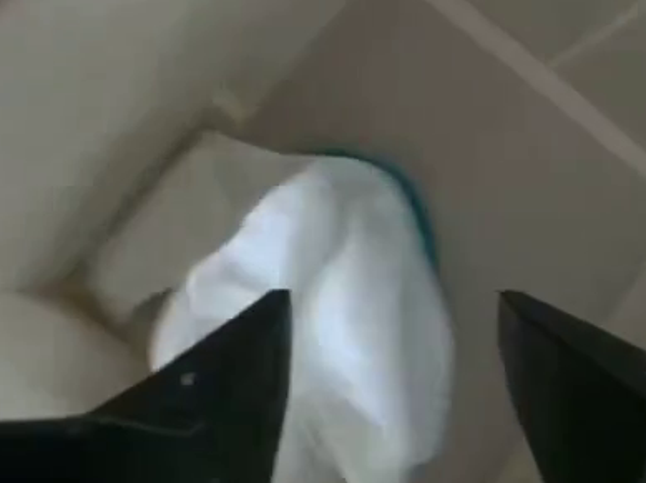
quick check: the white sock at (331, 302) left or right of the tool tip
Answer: left
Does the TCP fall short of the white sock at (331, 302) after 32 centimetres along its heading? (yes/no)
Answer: no
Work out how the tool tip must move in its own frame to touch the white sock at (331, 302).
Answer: 2.4 centimetres left, then 8.4 centimetres down, then 15.4 centimetres forward
